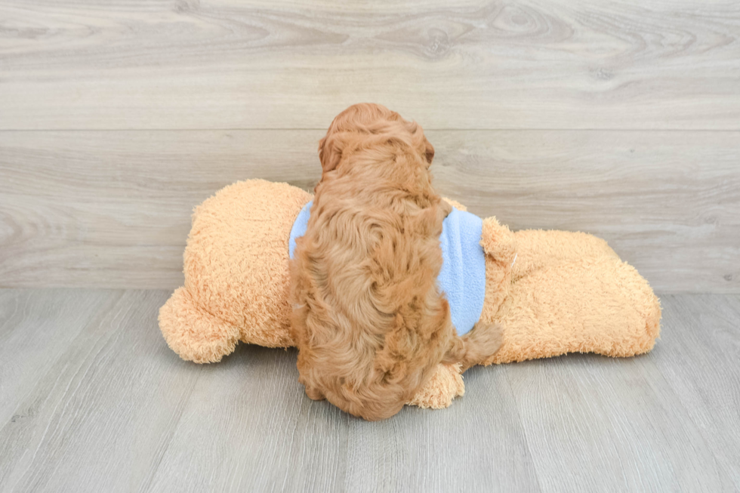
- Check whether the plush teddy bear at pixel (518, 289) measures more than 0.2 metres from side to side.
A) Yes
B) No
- B) No
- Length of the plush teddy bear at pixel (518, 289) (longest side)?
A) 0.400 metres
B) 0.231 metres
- A) 0.400 metres
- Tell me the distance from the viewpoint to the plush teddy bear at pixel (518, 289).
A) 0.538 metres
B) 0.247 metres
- A) 0.538 metres
